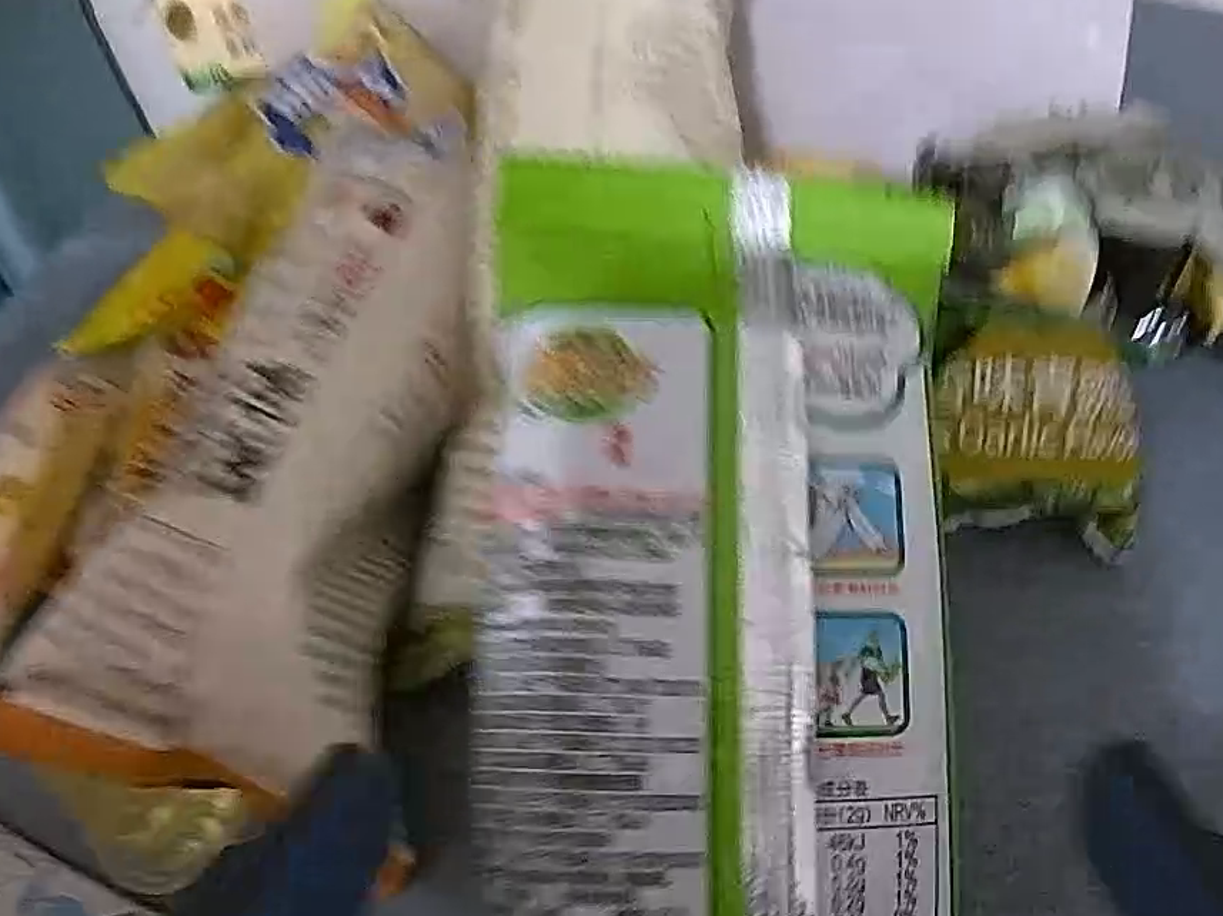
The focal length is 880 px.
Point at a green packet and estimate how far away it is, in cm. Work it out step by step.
Pixel: (709, 746)
Edges: (477, 639), (945, 665)
Apparent span = √((945 - 477)² + (665 - 639)²) = 469 px
Real span ≈ 6.3 cm
Depth = focal length · real span / apparent span = 880 · 6.3 / 469 = 11.8 cm
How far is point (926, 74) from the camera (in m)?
0.21
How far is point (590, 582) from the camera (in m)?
0.11
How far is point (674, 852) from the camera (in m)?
0.10
